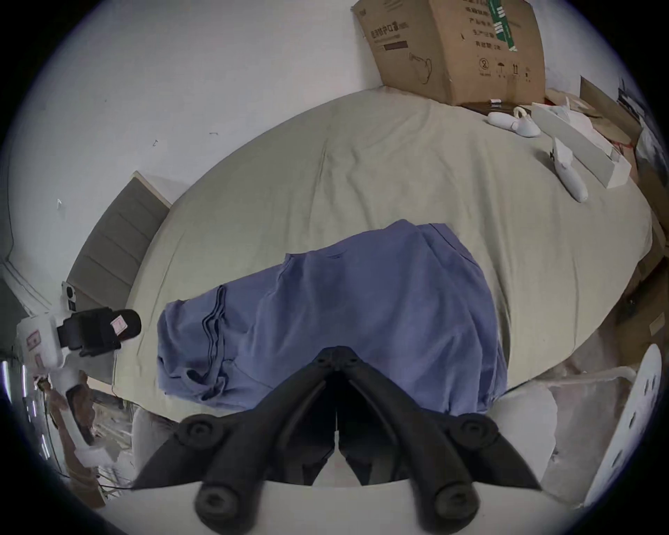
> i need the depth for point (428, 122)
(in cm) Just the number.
34.2
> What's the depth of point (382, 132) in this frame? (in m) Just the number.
0.370
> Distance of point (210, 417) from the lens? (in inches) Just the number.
1.8
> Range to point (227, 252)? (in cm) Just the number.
33.8
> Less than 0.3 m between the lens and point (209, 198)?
No.
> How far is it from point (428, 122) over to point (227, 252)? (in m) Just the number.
0.517
